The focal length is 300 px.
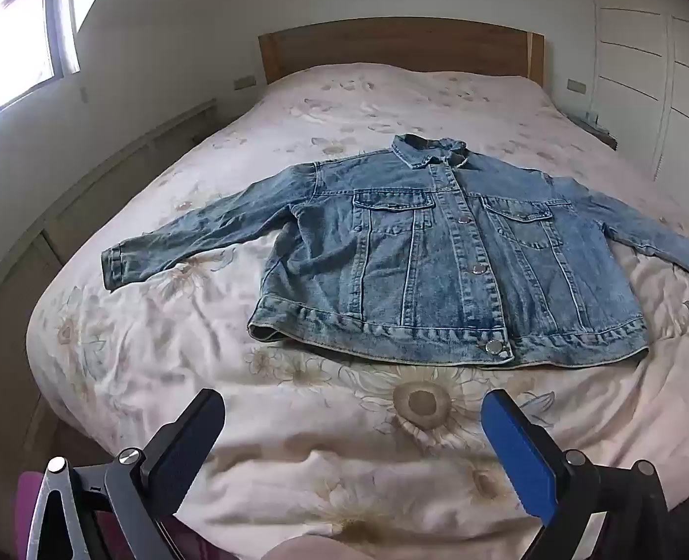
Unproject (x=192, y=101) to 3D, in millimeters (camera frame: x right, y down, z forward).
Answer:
(-1053, -1261, 1653)

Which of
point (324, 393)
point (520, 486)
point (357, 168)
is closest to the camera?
point (520, 486)

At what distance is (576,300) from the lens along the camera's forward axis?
303mm

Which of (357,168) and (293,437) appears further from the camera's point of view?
(357,168)

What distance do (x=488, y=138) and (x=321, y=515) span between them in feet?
3.048

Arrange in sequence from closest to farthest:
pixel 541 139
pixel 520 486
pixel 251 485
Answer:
pixel 520 486 < pixel 251 485 < pixel 541 139

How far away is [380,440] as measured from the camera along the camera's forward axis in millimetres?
224

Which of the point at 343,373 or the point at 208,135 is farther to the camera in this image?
the point at 208,135

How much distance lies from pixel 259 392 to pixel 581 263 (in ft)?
1.505

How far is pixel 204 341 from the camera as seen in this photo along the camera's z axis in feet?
1.077

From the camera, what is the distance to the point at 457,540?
0.519 ft

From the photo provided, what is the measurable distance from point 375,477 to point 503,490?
115 millimetres

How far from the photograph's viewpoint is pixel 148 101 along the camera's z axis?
1242 millimetres

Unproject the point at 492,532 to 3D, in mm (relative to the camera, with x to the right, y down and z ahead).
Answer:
(119, 199, 157)

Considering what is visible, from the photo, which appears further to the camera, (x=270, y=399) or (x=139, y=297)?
(x=139, y=297)

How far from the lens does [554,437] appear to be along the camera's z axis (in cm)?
19.9

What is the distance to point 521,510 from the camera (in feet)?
0.535

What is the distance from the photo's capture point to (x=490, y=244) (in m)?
0.391

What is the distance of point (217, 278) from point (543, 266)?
0.459 meters

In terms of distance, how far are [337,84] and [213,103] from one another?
3.949ft

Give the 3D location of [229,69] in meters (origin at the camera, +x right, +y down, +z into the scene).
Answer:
(-0.846, -1.564, 1.727)

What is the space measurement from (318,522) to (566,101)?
102.86 inches

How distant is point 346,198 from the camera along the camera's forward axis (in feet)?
1.692
